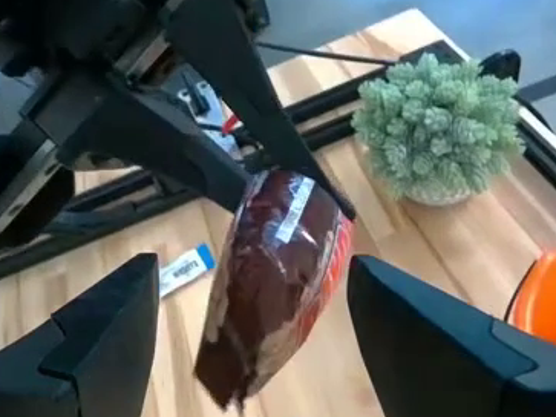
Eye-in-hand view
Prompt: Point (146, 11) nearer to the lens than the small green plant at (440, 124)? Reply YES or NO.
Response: YES

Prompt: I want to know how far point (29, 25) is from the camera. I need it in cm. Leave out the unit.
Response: 12.8

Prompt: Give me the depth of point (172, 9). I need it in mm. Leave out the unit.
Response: 136

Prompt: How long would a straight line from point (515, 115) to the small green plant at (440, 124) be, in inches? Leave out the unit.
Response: 3.5

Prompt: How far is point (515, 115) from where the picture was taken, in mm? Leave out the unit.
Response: 490

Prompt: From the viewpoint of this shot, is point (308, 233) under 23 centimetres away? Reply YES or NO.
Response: YES

